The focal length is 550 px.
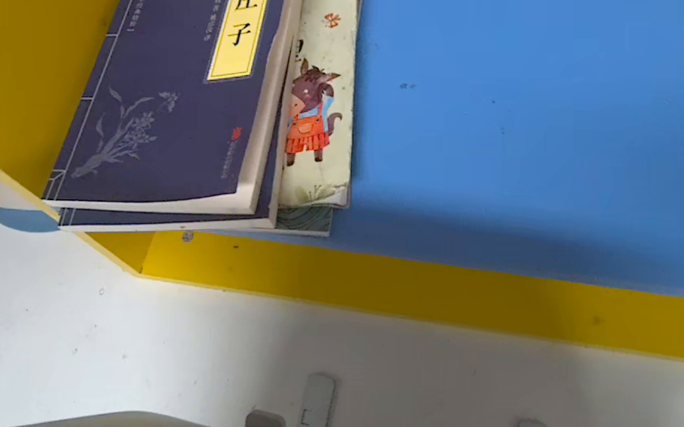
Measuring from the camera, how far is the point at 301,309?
0.457 m

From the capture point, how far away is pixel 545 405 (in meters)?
0.402

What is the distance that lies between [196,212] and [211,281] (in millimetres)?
161

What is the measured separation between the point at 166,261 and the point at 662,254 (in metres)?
0.375

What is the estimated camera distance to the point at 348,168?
12.64 inches

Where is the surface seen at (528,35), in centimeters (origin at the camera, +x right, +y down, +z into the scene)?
(12.8, -11.3, 35.6)

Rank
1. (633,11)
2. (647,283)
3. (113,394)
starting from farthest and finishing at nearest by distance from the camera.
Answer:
(113,394) → (633,11) → (647,283)

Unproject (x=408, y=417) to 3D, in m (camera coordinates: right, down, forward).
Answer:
(0.051, 0.139, 0.413)

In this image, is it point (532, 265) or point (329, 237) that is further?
point (329, 237)

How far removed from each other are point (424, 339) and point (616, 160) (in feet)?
0.640

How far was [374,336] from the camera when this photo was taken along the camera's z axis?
1.443 feet

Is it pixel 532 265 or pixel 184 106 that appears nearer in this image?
pixel 532 265

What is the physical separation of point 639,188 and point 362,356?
233mm

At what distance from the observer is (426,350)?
1.408 ft

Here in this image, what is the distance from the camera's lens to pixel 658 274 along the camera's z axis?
287 mm

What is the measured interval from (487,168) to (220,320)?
0.843ft

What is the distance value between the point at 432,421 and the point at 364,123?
21.2cm

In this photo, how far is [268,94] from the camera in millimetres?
326

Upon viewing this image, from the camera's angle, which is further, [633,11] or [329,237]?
[633,11]

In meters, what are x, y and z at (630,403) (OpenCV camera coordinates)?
(0.209, 0.127, 0.393)

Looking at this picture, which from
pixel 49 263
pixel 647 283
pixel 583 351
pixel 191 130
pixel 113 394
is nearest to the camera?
pixel 647 283

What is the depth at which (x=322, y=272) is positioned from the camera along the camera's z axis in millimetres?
457

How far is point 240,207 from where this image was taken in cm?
30.4
